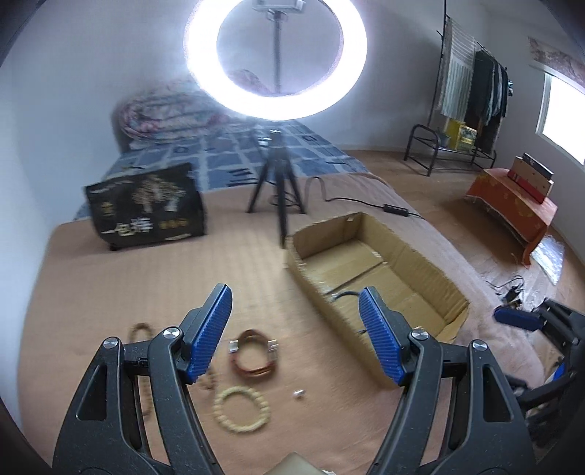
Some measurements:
**Question:** I want to know how far the spot at pixel (254, 356) is from the camera. I need it in cm. Round it.
**Answer:** It's about 25 centimeters away.

**Question:** Compare the depth of the spot at pixel (297, 394) and the cardboard box at pixel (420, 270); which is closer to the camera?
**Answer:** The spot at pixel (297, 394), by the look of it.

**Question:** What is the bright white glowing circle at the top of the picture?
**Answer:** It is a ring light that is switched on.

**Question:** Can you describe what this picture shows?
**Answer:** A gripper with blue-tipped fingers is over a table holding several bracelet-like loops and a cardboard box, with a lit ring light and a bed behind it.

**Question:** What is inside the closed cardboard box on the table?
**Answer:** The box is open, not closed.

**Question:** What is the depth separation between the spot at (265, 361) and the spot at (271, 283), the farther of the two? I need it in cm. Round it.
**Answer:** Close to 10 centimeters.

